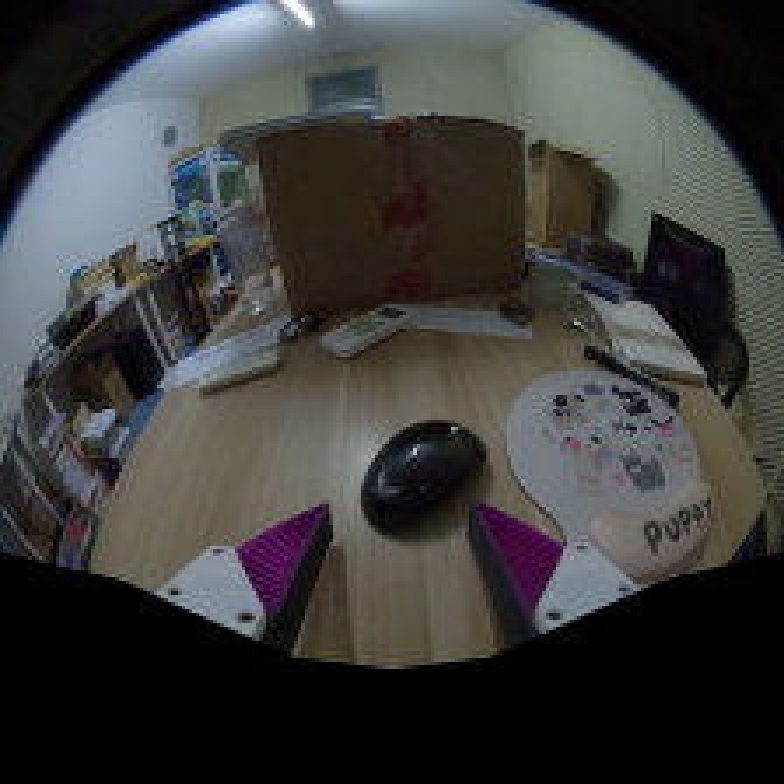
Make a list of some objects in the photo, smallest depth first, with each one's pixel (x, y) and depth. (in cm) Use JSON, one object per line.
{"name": "black computer mouse", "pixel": [425, 463], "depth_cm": 20.5}
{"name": "black marker pen", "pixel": [603, 358], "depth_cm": 30.9}
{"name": "white remote control", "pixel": [264, 362], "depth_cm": 36.9}
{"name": "cardboard box", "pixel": [421, 208], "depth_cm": 39.4}
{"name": "white remote control", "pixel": [386, 320], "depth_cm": 41.0}
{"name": "white paper sheet", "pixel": [442, 320], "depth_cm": 43.1}
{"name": "clear plastic container", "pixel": [239, 232], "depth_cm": 44.2}
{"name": "white paper sheet", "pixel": [260, 337], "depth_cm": 45.9}
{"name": "cardboard box", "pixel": [561, 176], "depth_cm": 139.9}

